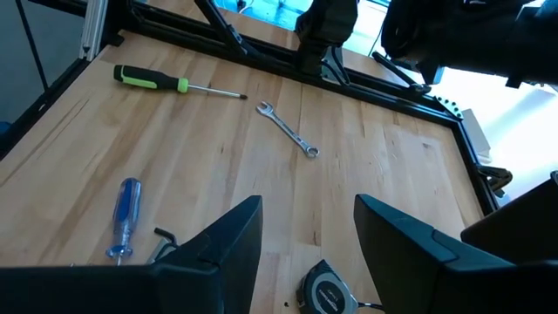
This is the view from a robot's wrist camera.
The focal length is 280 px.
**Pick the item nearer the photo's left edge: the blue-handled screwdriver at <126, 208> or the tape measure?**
the blue-handled screwdriver

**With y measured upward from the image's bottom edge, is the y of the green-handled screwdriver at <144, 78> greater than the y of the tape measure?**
yes

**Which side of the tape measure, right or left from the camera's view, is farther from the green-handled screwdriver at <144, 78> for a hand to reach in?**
right

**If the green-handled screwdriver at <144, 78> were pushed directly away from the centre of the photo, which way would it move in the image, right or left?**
left

